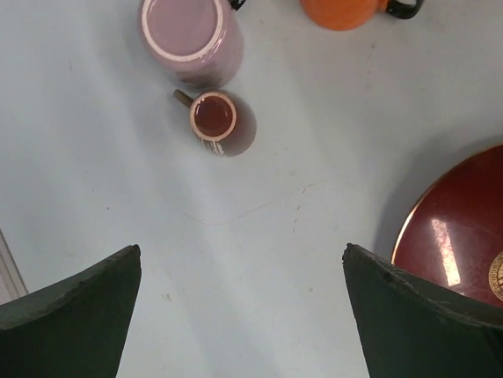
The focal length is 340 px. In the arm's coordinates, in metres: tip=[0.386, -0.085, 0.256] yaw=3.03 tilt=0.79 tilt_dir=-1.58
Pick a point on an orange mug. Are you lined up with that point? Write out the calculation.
Orange mug: at (330, 12)
Going straight down, the gripper lands at: (264, 200)
Offset right in the picture ≈ 0.063 m
Offset up in the picture ≈ 0.180 m
Picture right, in the arm's axes = (cos(yaw), sin(yaw)) = (cos(3.03), sin(3.03)) = (-0.994, 0.111)
Picture up, in the arm's axes = (-sin(yaw), cos(yaw)) = (-0.111, -0.994)
Move = offset right * picture right + offset up * picture up = 0.063 * (-0.994, 0.111) + 0.180 * (-0.111, -0.994) = (-0.083, -0.172) m
Target = tip + move = (0.386, -0.085) + (-0.083, -0.172) = (0.303, -0.257) m
Length of the move = sqrt((-0.083)^2 + (-0.172)^2) = 0.191 m
Lined up (within 0.02 m)? 0.191 >= 0.02, so no
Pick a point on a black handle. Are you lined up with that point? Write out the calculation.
Black handle: at (403, 14)
Going straight down, the gripper lands at: (264, 200)
Offset right in the picture ≈ 0.137 m
Offset up in the picture ≈ 0.185 m
Picture right, in the arm's axes = (cos(yaw), sin(yaw)) = (cos(3.03), sin(3.03)) = (-0.994, 0.111)
Picture up, in the arm's axes = (-sin(yaw), cos(yaw)) = (-0.111, -0.994)
Move = offset right * picture right + offset up * picture up = 0.137 * (-0.994, 0.111) + 0.185 * (-0.111, -0.994) = (-0.157, -0.169) m
Target = tip + move = (0.386, -0.085) + (-0.157, -0.169) = (0.229, -0.254) m
Length of the move = sqrt((-0.157)^2 + (-0.169)^2) = 0.231 m
Lined up (within 0.02 m)? 0.231 >= 0.02, so no
